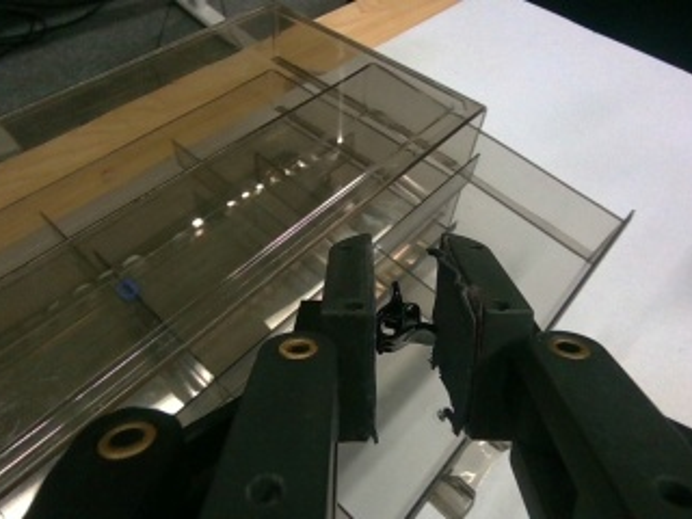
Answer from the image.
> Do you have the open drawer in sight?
Yes.
